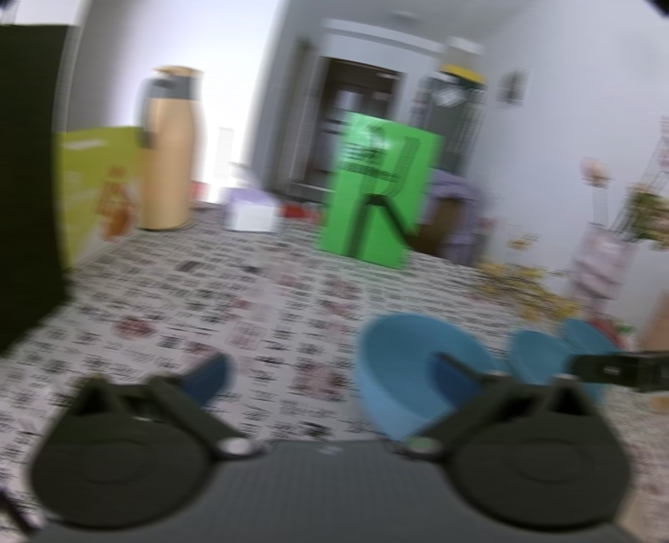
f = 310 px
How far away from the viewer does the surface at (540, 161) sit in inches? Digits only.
58.9

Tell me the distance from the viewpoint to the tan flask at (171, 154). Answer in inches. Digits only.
19.6

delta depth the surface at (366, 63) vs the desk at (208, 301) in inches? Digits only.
145.5

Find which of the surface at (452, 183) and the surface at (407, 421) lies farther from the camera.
surface at (452, 183)

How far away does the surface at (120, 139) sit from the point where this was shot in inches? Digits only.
15.5

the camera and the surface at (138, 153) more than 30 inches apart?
No

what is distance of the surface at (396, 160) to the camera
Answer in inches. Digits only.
21.8

